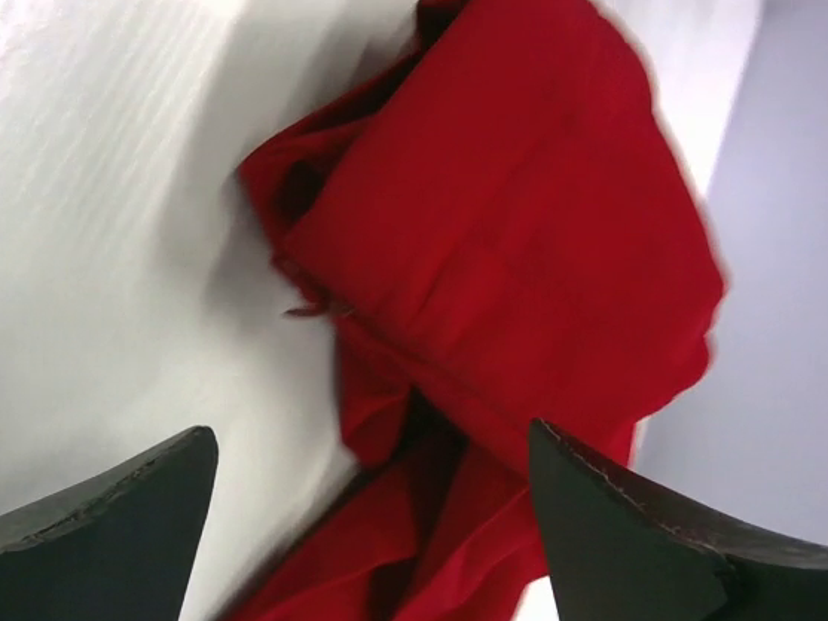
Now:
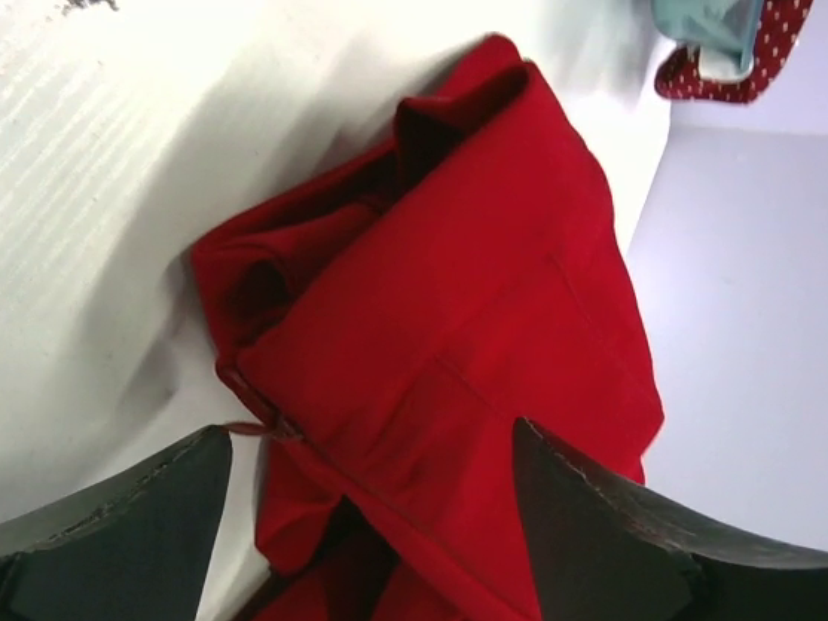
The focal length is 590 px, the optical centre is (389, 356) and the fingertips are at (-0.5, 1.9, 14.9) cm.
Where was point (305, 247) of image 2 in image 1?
[337, 145]
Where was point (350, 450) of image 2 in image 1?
[395, 319]
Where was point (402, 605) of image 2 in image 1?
[472, 485]
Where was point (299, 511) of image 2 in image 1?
[374, 405]
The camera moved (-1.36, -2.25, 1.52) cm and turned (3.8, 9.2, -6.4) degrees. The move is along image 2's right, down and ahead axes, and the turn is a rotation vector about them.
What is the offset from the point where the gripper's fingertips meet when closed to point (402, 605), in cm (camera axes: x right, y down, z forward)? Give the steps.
In image 1: (472, 485)
Lens distortion: small
Without the rotation = (472, 485) rotated by (-3.8, -9.2, 6.4) degrees = (360, 529)
Shift in y = 529 − 605 = -76 px
Pixels from centre = 529 − 356 = 173 px
Depth = (focal length × move down − pixels from centre × move ahead) / shift = (590 × (-2.25) − 173 × 1.52) / (-76) = (-1327.5 − 262.96) / (-76) = -1590.46 / (-76) = 20.9 cm
Right of the camera = (x − centre x) × depth / focal length = (402 − 389) × 20.9 / 590 = 0.5 cm
Down from the camera = (y − centre y) × depth / focal length = (605 − 356) × 20.9 / 590 = 8.8 cm
Offset = (right, down, depth) − fingertips = (0.5, 8.8, 20.9) − (-0.5, 1.9, 14.9) = (1.0, 6.9, 6.0) cm
Is that point where the fingertips would close? no
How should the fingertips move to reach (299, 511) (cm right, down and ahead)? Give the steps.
In image 1: (374, 405)
Lens distortion: small
Without the rotation = (374, 405) rotated by (-3.8, -9.2, 6.4) degrees = (270, 439)
Shift in y = 439 − 511 = -72 px
Pixels from centre = 439 − 356 = 83 px
Depth = (focal length × move down − pixels from centre × move ahead) / shift = (590 × (-2.25) − 83 × 1.52) / (-72) = (-1327.5 − 126.16) / (-72) = -1453.66 / (-72) = 20.2 cm
Right of the camera = (x − centre x) × depth / focal length = (299 − 389) × 20.2 / 590 = -3.1 cm
Down from the camera = (y − centre y) × depth / focal length = (511 − 356) × 20.2 / 590 = 5.3 cm
Offset = (right, down, depth) − fingertips = (-3.1, 5.3, 20.2) − (-0.5, 1.9, 14.9) = (-2.6, 3.4, 5.3) cm
Is that point where the fingertips would close? no
